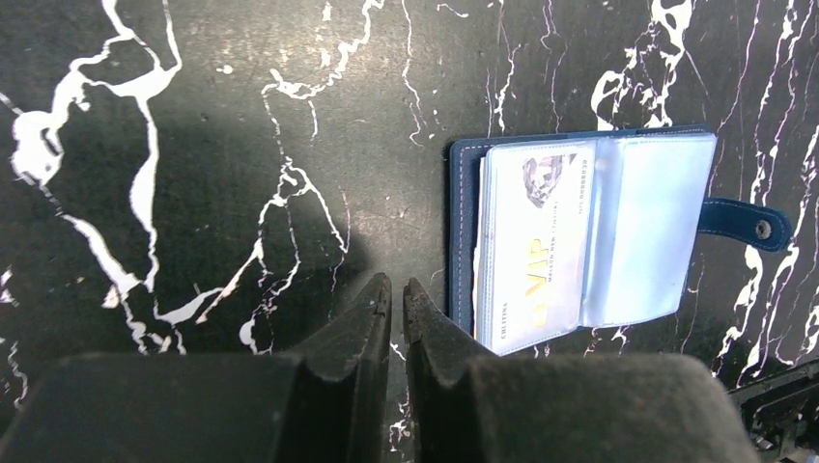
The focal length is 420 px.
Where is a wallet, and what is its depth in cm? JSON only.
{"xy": [649, 212], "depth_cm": 20.3}
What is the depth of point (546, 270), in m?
0.19
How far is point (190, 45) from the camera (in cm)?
12.6
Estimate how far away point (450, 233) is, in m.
0.17
